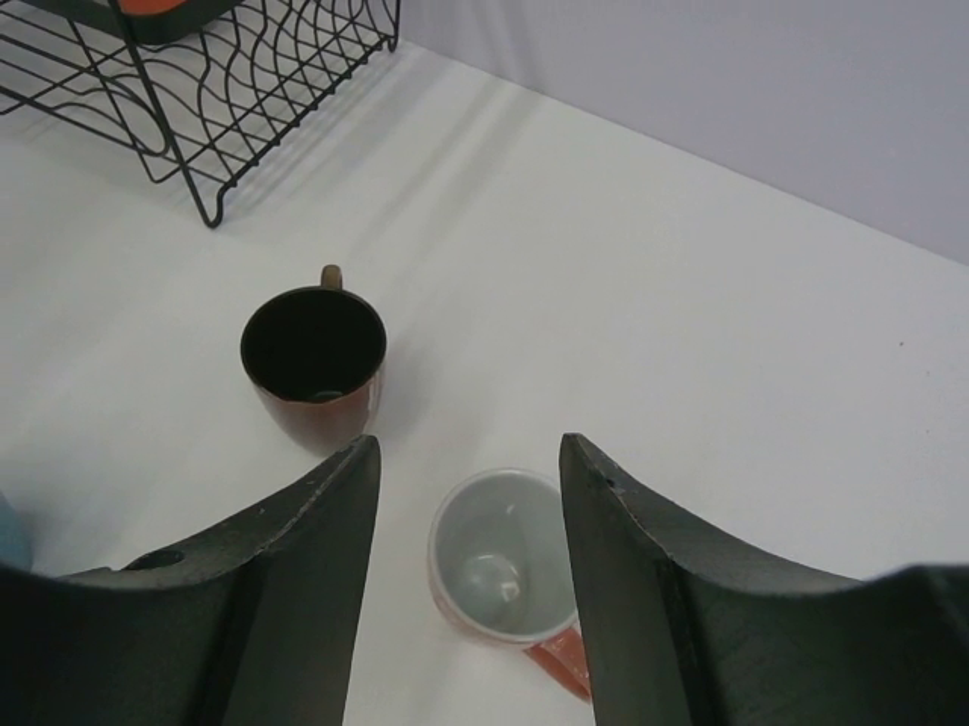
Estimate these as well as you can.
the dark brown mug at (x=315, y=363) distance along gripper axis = 130 millimeters.
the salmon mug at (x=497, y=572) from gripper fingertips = 185 millimeters.
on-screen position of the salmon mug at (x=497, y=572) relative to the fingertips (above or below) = Below.
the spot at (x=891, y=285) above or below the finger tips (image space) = Above.
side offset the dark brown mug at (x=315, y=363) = Left by 88 millimeters.
